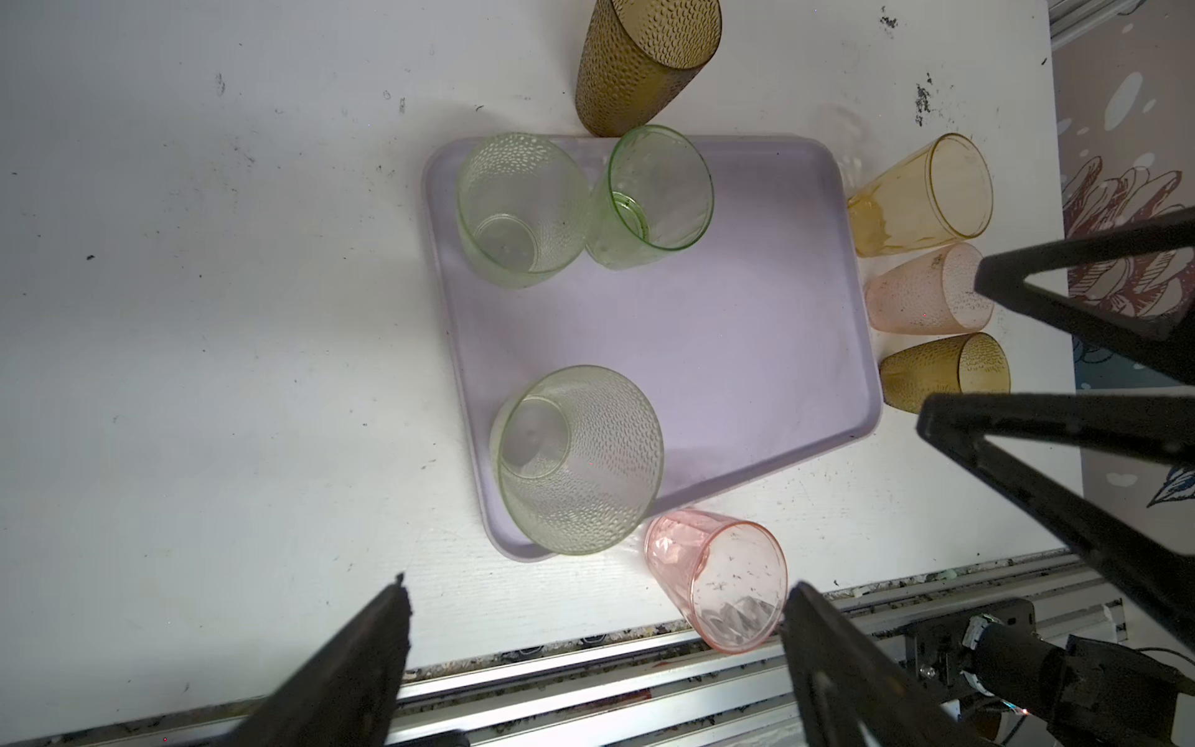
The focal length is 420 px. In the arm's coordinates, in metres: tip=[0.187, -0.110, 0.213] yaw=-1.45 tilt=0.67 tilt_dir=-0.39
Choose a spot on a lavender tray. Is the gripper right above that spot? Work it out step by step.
Lavender tray: pixel (732, 328)
Spot straight below the gripper: (514, 515)
Offset right in the picture ≈ 0.206 m
Offset up in the picture ≈ 0.106 m
Picture right, in the arm's axes = (cos(yaw), sin(yaw)) = (cos(-1.45), sin(-1.45)) = (0.121, -0.993)
Picture up, in the arm's axes = (-sin(yaw), cos(yaw)) = (0.993, 0.121)
Move = offset right * picture right + offset up * picture up = 0.206 * (0.121, -0.993) + 0.106 * (0.993, 0.121) = (0.130, -0.192) m
New position = tip + move = (0.187, -0.110) + (0.130, -0.192) = (0.317, -0.302) m
Distance to move = sqrt(0.130^2 + (-0.192)^2) = 0.232 m
Lined up (within 0.02 m)? 0.232 >= 0.02, so no
